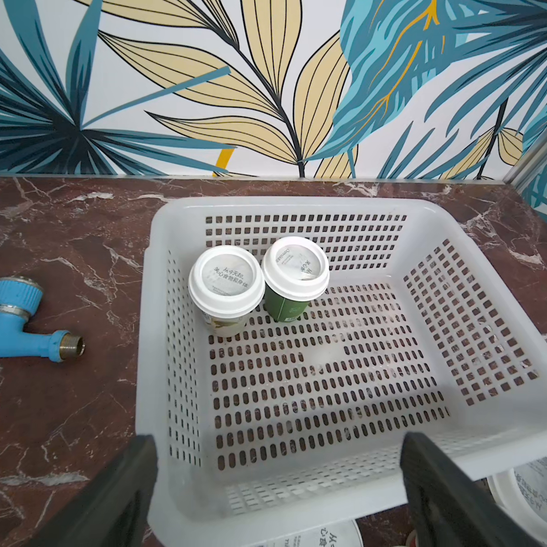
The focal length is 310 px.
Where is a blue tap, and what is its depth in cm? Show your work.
Pixel: (7, 331)
Edges: (5, 277), (11, 357)
Size in pixels = √((11 - 5)² + (357 - 277)²) = 80 px
Real size ≈ 7.1 cm
Distance from the camera = focal length · real size / size in pixels = 310 · 7.1 / 80 = 27.5 cm
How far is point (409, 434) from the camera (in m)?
0.09
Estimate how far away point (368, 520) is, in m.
0.27
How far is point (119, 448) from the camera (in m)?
0.27
